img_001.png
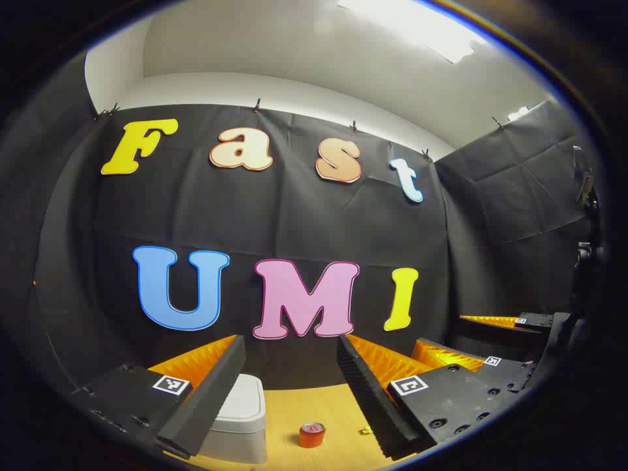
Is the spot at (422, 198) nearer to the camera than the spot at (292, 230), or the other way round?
Of the two, the spot at (292, 230) and the spot at (422, 198), the one nearest the camera is the spot at (292, 230).

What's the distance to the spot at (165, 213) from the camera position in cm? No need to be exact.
The scene depth at the spot at (165, 213) is 55 cm.

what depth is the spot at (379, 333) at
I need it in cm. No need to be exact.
From the lens, the spot at (379, 333) is about 74 cm away.

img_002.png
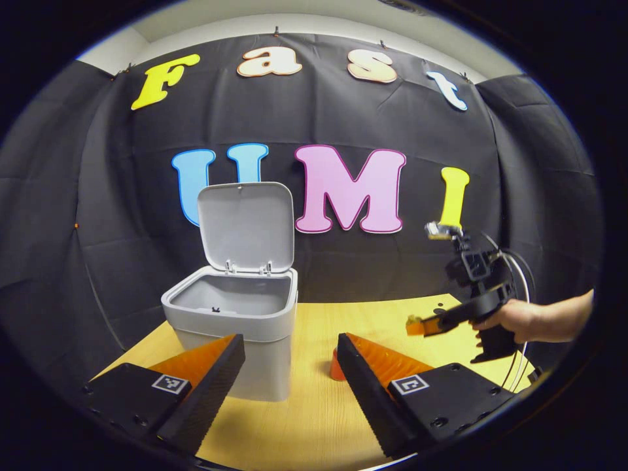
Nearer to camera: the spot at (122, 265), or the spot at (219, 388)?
Looking at the spot at (122, 265) and the spot at (219, 388), what sits nearer the lens is the spot at (219, 388).

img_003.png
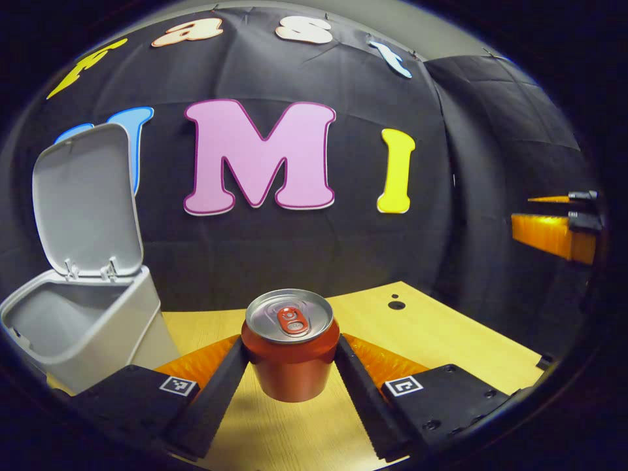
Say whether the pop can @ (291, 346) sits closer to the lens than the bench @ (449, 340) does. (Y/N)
Y

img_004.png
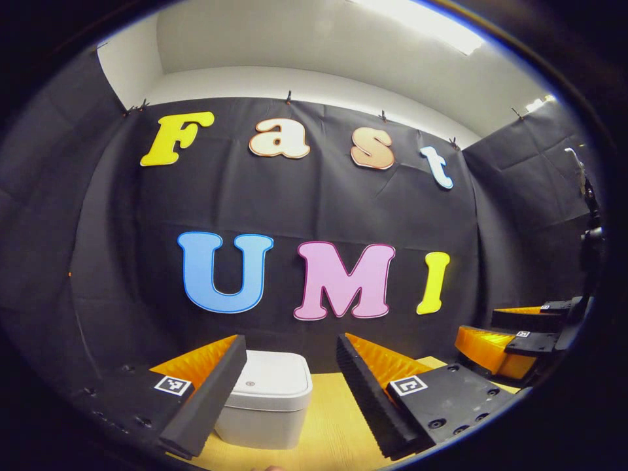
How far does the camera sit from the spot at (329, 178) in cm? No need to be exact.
By my estimate, the spot at (329, 178) is 75 cm from the camera.

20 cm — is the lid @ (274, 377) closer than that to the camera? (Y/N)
N

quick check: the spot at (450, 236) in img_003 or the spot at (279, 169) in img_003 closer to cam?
The nearer to the camera, of the spot at (450, 236) in img_003 and the spot at (279, 169) in img_003, is the spot at (279, 169) in img_003.

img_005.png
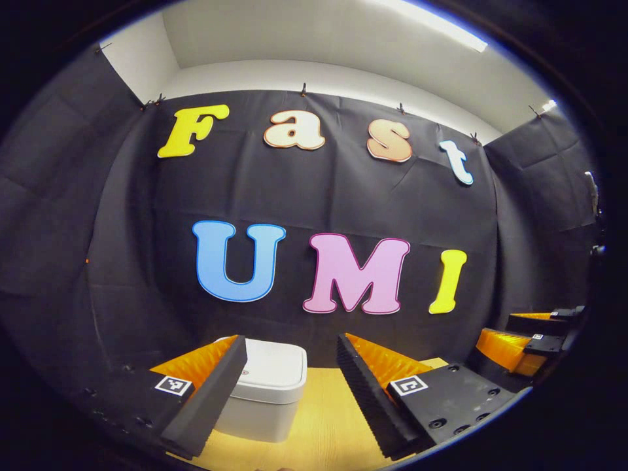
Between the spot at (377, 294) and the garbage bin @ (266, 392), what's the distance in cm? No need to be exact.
Straight-line distance, the spot at (377, 294) to the garbage bin @ (266, 392): 56 cm.

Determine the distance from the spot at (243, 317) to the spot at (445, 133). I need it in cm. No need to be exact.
In the real scene, the spot at (243, 317) and the spot at (445, 133) are separated by 137 cm, point to point.

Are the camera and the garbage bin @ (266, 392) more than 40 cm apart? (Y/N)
N

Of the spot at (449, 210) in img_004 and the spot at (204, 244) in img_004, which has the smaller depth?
Of the spot at (449, 210) in img_004 and the spot at (204, 244) in img_004, nearest the camera position is the spot at (204, 244) in img_004.

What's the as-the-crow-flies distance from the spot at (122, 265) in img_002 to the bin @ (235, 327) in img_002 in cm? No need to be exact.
Taking depth into account, the spot at (122, 265) in img_002 and the bin @ (235, 327) in img_002 are 75 cm apart.

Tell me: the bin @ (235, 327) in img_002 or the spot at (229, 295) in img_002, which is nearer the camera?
Out of the bin @ (235, 327) in img_002 and the spot at (229, 295) in img_002, closest to the camera is the bin @ (235, 327) in img_002.

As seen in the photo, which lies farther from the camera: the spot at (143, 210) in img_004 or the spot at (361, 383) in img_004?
Between the spot at (143, 210) in img_004 and the spot at (361, 383) in img_004, the more distant from the lens is the spot at (143, 210) in img_004.

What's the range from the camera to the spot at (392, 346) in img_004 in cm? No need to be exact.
By my estimate, the spot at (392, 346) in img_004 is 74 cm from the camera.

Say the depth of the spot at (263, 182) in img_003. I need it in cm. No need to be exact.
Relative to the camera, the spot at (263, 182) in img_003 sits at a depth of 45 cm.

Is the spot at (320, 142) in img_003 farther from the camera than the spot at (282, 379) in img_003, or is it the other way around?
As for the spot at (320, 142) in img_003 and the spot at (282, 379) in img_003, the farther away is the spot at (320, 142) in img_003.

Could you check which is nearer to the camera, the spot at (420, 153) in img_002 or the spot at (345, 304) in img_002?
Depth-wise, of the spot at (420, 153) in img_002 and the spot at (345, 304) in img_002, the nearer is the spot at (420, 153) in img_002.

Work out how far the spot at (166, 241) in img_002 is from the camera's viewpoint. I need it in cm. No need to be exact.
The camera sees the spot at (166, 241) in img_002 at a depth of 65 cm.

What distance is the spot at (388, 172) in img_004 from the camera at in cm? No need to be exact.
In camera coordinates, the spot at (388, 172) in img_004 has a depth of 81 cm.

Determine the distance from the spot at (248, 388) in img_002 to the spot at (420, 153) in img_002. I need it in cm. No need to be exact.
The real-world distance between the spot at (248, 388) in img_002 and the spot at (420, 153) in img_002 is approximately 89 cm.

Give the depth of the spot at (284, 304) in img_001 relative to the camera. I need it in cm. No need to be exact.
The camera is separated from the spot at (284, 304) in img_001 by 64 cm.

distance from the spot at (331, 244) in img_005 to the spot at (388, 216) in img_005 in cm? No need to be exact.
The spot at (331, 244) in img_005 and the spot at (388, 216) in img_005 sit about 24 cm from each other.

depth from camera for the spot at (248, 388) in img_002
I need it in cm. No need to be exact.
The distance from the camera to the spot at (248, 388) in img_002 comes out to 29 cm.

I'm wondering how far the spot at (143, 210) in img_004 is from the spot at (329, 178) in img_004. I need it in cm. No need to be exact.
The straight-line distance between the spot at (329, 178) in img_004 and the spot at (143, 210) in img_004 is 72 cm.

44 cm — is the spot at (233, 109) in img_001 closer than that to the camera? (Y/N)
N

